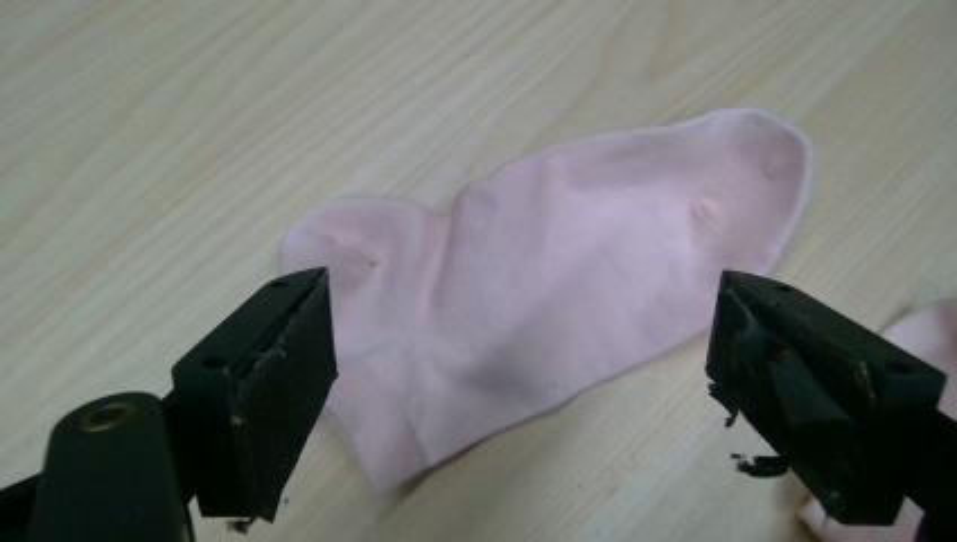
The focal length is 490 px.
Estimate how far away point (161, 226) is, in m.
0.177
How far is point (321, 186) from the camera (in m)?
0.183
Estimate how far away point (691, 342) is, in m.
0.169
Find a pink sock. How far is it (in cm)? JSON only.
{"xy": [508, 299], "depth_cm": 17.2}
